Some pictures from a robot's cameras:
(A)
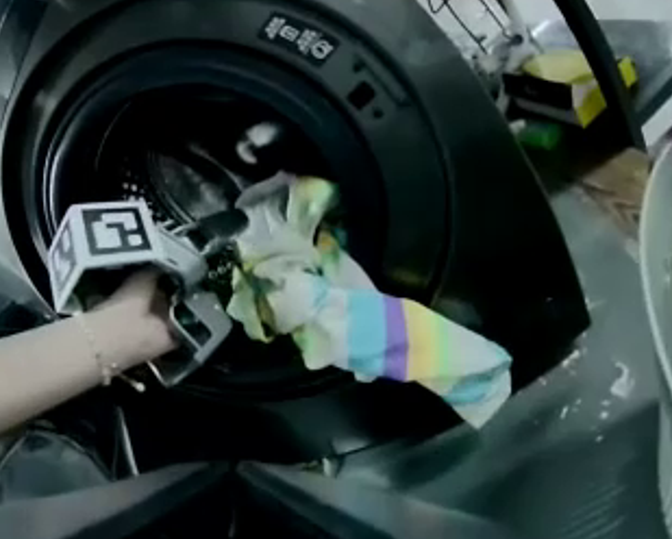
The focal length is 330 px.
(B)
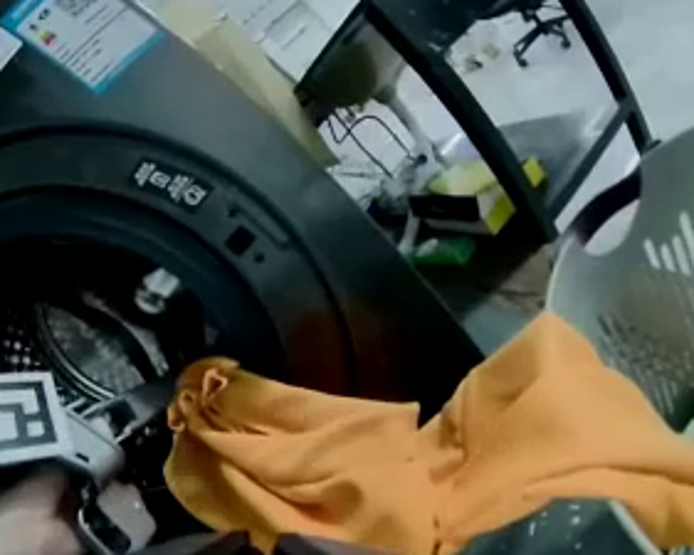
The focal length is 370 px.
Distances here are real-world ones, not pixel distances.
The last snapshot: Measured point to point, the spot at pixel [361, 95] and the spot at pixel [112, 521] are 107 cm apart.
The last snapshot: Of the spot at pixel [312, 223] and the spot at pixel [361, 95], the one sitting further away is the spot at pixel [361, 95].
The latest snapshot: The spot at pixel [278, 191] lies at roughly 27 cm from the camera.
